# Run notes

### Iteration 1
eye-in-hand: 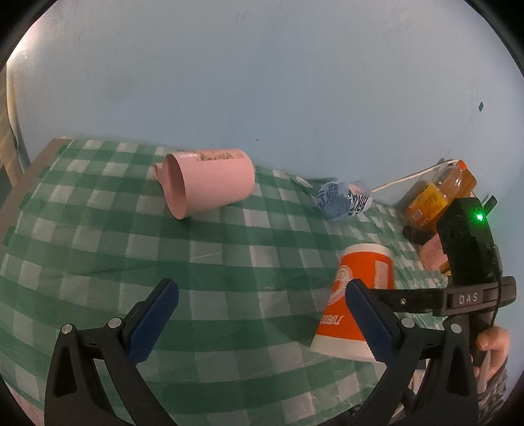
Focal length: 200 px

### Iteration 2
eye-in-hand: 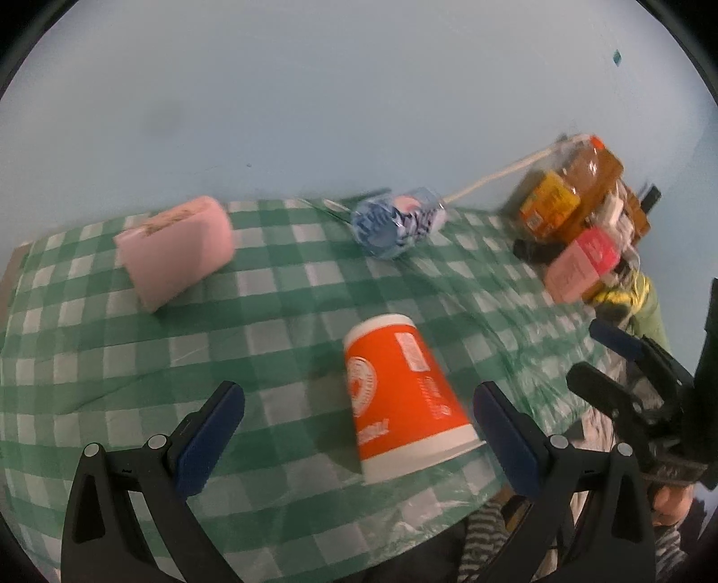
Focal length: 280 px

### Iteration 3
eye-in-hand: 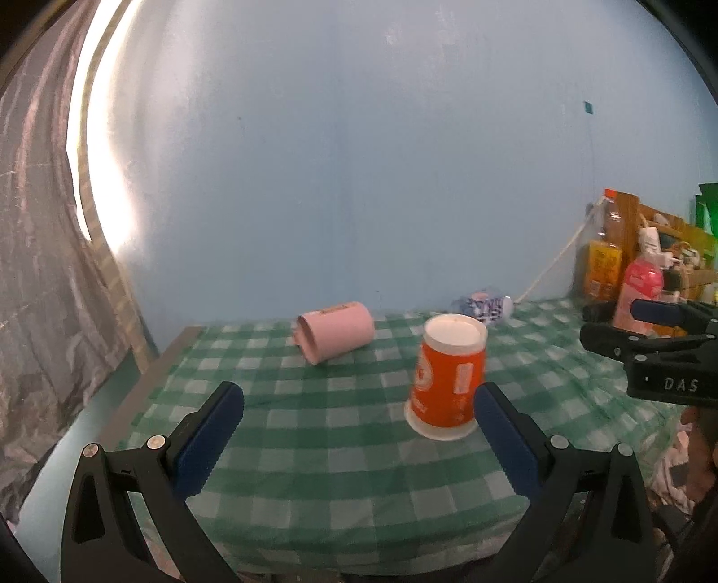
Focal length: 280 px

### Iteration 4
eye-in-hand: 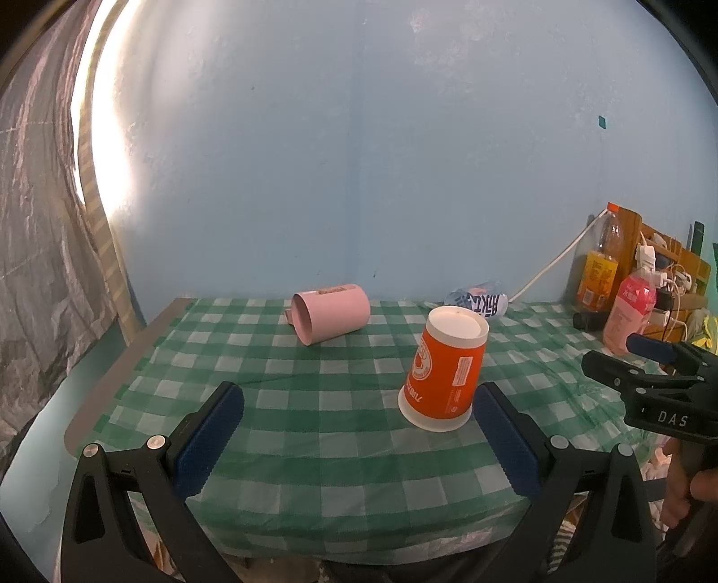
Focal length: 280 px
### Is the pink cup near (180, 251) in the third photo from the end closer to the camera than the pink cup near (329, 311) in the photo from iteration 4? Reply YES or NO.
YES

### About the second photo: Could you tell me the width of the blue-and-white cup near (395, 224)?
about 6.6 centimeters

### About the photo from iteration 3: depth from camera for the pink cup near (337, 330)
about 37.0 centimeters

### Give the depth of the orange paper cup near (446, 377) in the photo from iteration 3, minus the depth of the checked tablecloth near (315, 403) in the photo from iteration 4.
-5.6 centimeters

